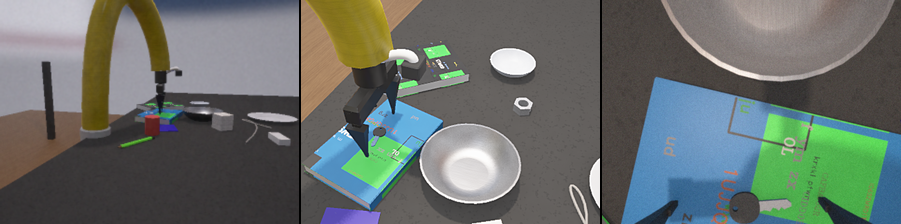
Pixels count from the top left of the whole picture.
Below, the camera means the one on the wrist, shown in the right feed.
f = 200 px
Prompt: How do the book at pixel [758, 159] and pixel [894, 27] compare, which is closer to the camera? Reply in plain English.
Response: Between the book at pixel [758, 159] and pixel [894, 27], the lens is nearest to the book at pixel [758, 159].

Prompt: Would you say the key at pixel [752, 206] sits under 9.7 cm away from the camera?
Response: no

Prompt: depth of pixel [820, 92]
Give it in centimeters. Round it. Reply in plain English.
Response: The distance between the lens and pixel [820, 92] is 17 cm.

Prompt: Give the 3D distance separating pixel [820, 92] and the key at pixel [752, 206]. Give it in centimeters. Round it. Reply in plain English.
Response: The estimated distance from the key at pixel [752, 206] to pixel [820, 92] is 10 cm.

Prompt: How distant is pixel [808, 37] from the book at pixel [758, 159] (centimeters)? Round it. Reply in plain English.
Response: The vector from the book at pixel [758, 159] to pixel [808, 37] has a length of 10 cm.

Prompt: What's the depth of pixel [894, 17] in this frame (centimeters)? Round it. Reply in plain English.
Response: Pixel [894, 17] appears at a camera distance of 17 cm.

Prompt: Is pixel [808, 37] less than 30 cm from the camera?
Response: yes

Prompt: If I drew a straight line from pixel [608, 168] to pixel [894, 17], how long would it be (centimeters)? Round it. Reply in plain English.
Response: The actual distance between pixel [608, 168] and pixel [894, 17] is close to 27 cm.

